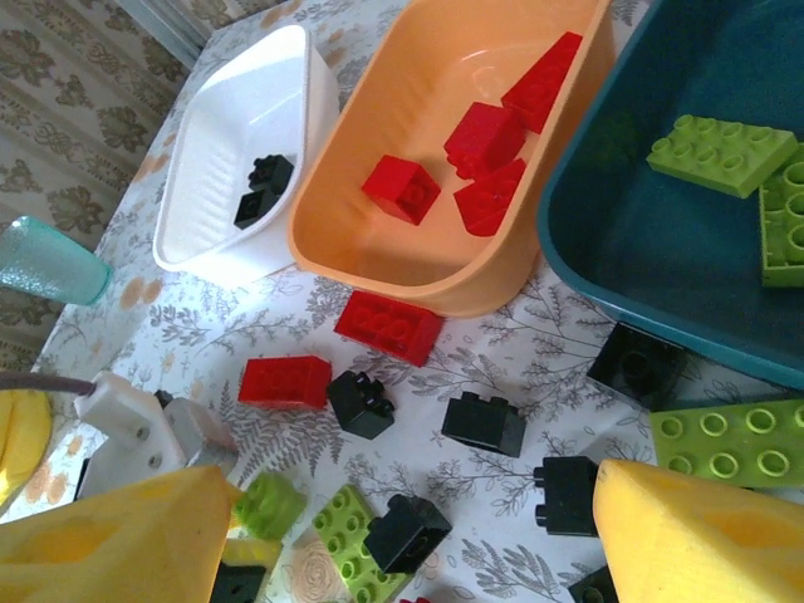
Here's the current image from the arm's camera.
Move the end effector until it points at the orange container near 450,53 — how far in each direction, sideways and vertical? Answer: Slide 3.7 centimetres right and 8.6 centimetres up.
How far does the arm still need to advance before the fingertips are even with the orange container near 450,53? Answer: Approximately 36.5 centimetres.
